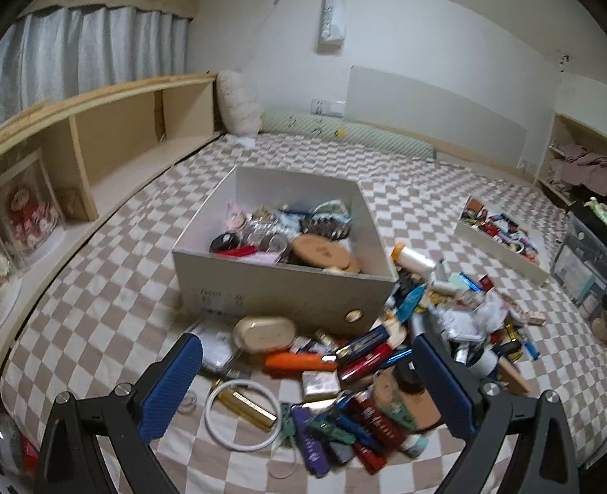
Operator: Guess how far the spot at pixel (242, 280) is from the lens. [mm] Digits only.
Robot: 275
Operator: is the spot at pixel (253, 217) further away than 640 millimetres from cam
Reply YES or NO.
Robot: NO
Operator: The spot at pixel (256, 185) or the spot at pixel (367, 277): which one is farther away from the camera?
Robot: spot at pixel (256, 185)
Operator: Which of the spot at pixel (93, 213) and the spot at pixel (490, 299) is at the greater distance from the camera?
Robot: spot at pixel (93, 213)
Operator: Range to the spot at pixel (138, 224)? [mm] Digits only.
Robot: 459
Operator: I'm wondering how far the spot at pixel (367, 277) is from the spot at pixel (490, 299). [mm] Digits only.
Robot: 232
